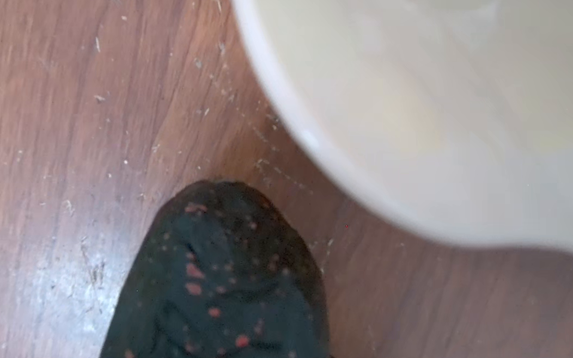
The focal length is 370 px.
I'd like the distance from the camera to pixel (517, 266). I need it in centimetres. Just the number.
11.9
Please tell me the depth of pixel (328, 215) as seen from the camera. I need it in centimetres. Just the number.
11.2
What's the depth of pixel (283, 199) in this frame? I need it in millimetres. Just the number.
110
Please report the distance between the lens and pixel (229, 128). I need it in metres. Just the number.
0.106
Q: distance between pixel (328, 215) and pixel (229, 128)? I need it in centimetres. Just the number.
3.7
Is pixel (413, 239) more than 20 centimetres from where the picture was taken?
no
